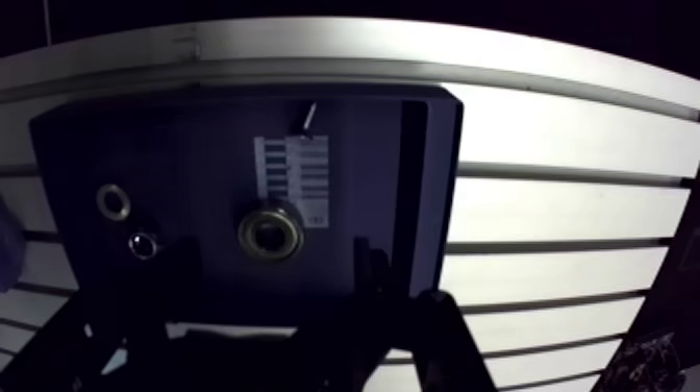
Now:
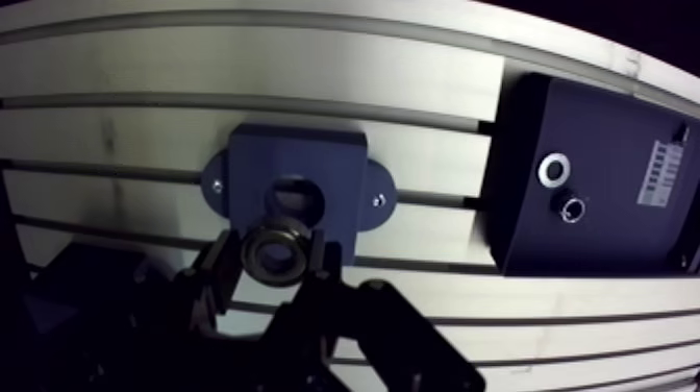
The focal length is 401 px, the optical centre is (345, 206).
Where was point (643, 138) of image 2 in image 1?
[228, 139]
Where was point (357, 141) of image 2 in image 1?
out of view
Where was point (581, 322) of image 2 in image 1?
hidden
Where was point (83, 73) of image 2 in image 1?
out of view
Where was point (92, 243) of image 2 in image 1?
out of view
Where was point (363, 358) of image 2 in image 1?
hidden
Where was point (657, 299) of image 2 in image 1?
hidden
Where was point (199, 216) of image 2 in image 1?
out of view
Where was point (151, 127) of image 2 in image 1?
out of view
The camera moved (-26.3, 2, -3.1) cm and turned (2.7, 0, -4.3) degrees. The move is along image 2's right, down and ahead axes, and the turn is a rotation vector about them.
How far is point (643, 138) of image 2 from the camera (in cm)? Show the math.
Same point in image 1: (228, 139)
Lens distortion: too large to triangulate
Depth by eye ≈ 22.0 cm
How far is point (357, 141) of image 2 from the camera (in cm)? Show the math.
Same point in image 1: out of view, so can't triangulate
Depth by eye ≈ 21.4 cm
